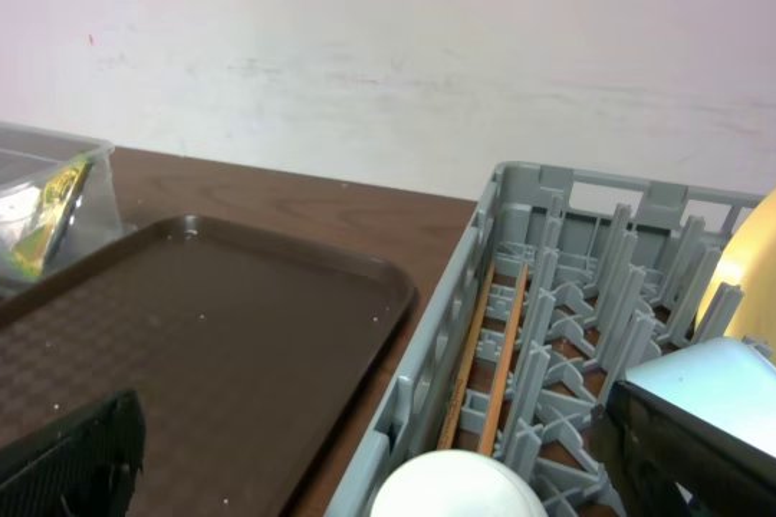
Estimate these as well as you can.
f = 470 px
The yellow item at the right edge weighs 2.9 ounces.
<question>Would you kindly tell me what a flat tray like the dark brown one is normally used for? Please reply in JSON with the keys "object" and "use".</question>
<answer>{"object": "tray", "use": "carrying or serving food and dishes"}</answer>
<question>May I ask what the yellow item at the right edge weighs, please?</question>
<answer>2.9 ounces</answer>
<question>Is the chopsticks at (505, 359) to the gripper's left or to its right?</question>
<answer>Right</answer>
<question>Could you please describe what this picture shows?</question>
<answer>A robot's gripper is over a brown table holding a dark brown tray, a clear container with a shiny wrapper inside, and a grey plastic rack with two wooden sticks and some white, pale blue and yellow items.</answer>
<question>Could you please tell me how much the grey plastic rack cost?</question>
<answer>The photo can't tell me that.</answer>
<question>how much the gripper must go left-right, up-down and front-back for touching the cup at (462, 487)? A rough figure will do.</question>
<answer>3 centimetres to the right, 6 centimetres down and 3 centimetres forward</answer>
